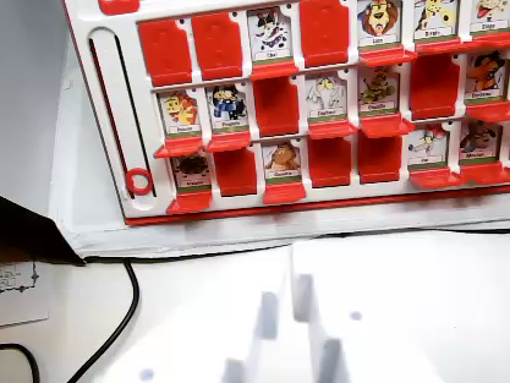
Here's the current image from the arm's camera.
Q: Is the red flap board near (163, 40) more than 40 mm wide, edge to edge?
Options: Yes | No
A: No
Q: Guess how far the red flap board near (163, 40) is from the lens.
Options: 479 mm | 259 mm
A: 259 mm
